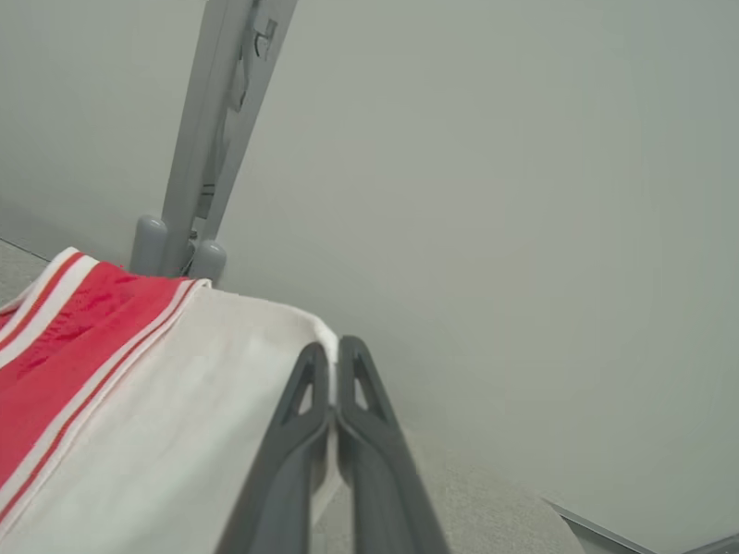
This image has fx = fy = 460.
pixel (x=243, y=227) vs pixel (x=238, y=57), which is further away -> pixel (x=243, y=227)
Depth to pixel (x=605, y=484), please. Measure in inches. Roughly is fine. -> about 29 in
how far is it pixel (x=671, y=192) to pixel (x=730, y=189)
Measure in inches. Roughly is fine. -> about 2 in
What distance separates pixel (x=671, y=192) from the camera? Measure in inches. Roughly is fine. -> about 18 in
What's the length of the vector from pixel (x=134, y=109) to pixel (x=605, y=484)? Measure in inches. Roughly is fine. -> about 33 in
